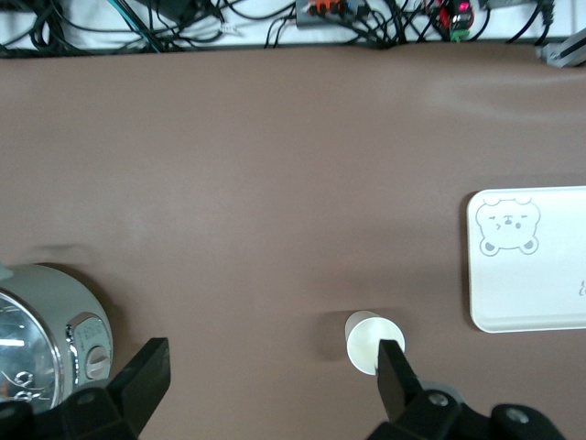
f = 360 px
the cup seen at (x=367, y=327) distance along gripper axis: 30.1 centimetres
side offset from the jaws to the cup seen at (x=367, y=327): 10.5 centimetres to the right
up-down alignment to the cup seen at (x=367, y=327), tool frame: 10.3 centimetres down
